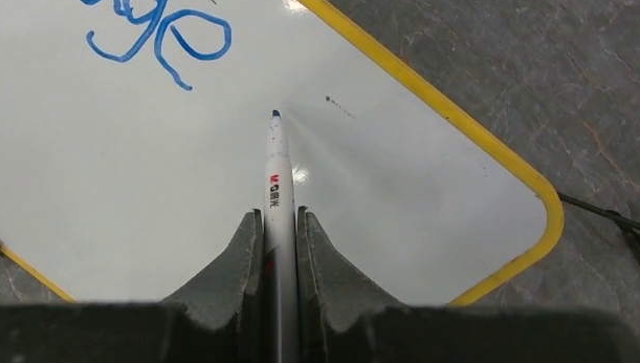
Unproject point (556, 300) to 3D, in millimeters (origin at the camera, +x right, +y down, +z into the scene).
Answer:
(202, 102, 404)

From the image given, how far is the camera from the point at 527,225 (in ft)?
0.62

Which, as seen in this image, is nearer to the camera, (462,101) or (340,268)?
(340,268)

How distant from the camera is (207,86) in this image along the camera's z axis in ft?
0.66

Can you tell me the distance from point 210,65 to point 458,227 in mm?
128

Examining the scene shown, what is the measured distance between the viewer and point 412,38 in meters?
0.39

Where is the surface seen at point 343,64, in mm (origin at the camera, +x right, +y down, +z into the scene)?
(9, -46, 179)

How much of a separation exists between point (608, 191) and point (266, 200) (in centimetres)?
37.7

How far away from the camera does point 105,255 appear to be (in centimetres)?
28.0

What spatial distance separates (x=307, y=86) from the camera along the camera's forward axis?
0.616 ft

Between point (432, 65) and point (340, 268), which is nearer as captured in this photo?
point (340, 268)

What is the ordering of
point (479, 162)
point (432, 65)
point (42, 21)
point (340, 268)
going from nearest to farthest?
point (340, 268) → point (479, 162) → point (42, 21) → point (432, 65)

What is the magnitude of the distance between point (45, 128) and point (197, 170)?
3.76 inches

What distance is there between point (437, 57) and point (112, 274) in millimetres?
307

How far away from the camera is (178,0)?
0.600 ft

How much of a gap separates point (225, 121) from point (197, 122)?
0.050ft

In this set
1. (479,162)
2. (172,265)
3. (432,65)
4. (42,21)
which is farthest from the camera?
(432,65)

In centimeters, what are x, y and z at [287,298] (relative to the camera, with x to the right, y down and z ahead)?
(-0.8, 2.7, 10.5)

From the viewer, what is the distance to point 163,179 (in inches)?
9.22

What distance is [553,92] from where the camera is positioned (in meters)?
0.41

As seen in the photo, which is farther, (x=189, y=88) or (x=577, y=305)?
(x=577, y=305)

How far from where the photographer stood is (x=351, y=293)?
0.08 meters
